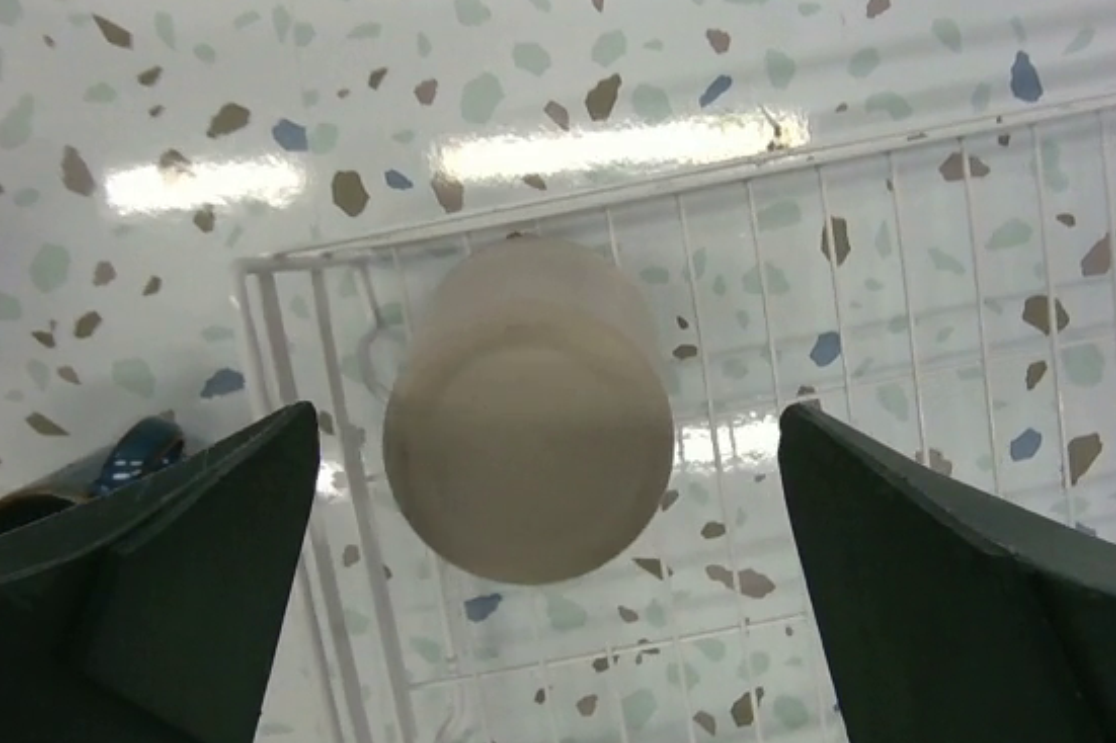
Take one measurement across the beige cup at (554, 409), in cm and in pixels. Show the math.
True size ≈ 5.8 cm
Edge pixels: (385, 409), (671, 409)
Size in pixels = 671 - 385 = 286 px
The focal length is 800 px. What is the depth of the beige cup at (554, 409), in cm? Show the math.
Distance from the camera = focal length * true size / size in pixels = 800 * 5.8 / 286 = 16.2 cm
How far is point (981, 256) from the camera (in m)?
0.337
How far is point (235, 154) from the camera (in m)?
0.324
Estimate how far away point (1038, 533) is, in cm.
8.5
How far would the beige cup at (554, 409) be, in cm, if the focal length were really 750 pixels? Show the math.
Distance from the camera = focal length * true size / size in pixels = 750 * 5.8 / 286 = 15.2 cm
